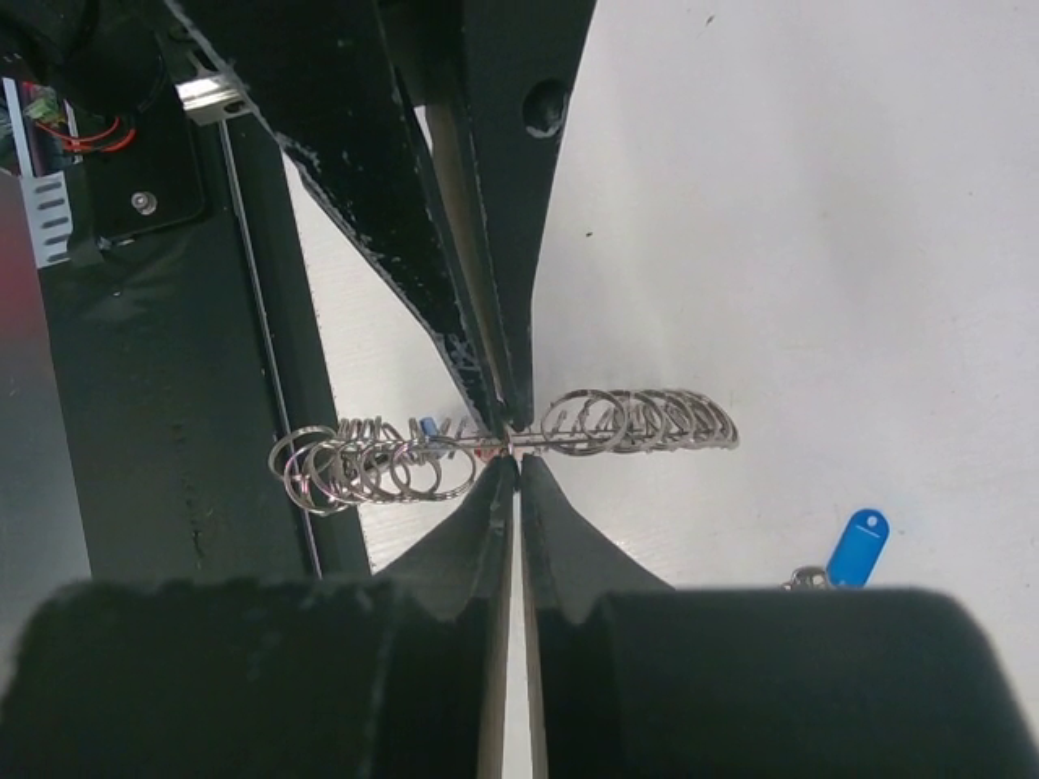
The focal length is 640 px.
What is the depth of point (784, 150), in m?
0.37
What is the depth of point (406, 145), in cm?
9.3
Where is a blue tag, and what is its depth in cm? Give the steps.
Position in the image: (864, 539)
Opposite edges: (839, 539), (877, 557)
Apparent size = sqrt((877 - 839)^2 + (557 - 539)^2) = 42 px
Actual size: about 2.2 cm
Distance = focal length * actual size / apparent size = 640 * 2.2 / 42 = 33.5 cm
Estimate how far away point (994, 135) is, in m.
0.36
